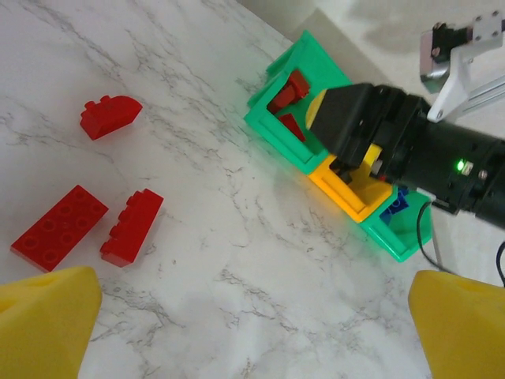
The left/right displacement of the red lego at 55,234 relative to the tool tip is 0.148 metres left.
Ignoring sideways offset, the red lego at 55,234 is ahead of the fingertips along the approach axis by 0.109 metres.
